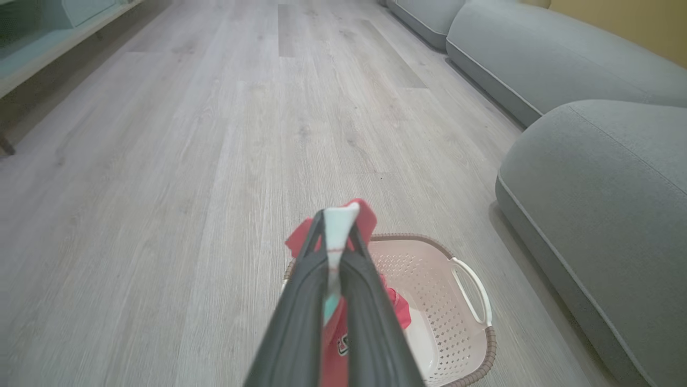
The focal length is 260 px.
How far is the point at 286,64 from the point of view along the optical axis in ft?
4.476

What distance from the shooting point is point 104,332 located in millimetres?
456

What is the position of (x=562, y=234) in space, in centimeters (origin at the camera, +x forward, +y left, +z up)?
(51.7, -45.5, -10.2)

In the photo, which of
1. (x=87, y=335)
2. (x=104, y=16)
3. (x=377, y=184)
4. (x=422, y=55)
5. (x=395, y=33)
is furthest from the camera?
(x=395, y=33)

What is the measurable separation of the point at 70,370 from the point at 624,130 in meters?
1.062

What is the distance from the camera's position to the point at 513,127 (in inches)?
44.89

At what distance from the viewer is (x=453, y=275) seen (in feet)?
1.481

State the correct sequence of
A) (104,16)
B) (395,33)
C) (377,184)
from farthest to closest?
1. (395,33)
2. (104,16)
3. (377,184)

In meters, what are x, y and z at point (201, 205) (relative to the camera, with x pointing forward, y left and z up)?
(0.676, 0.361, -0.054)

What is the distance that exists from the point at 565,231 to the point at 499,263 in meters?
0.175

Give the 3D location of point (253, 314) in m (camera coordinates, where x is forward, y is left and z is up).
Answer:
(0.507, 0.170, -0.253)

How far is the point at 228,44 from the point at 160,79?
51.6cm

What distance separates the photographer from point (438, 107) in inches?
47.26

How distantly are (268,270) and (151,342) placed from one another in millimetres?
237

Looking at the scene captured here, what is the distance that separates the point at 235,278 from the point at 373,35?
1.926m

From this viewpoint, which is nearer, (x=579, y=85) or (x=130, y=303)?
(x=130, y=303)

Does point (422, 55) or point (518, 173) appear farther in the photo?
point (422, 55)

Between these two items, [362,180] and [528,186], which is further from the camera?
[362,180]

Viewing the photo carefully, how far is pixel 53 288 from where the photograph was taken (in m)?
0.496

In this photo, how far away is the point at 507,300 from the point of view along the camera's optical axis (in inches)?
22.60

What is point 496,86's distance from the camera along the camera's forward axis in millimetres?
1231

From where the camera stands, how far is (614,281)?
424 millimetres

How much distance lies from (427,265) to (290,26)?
1930 mm
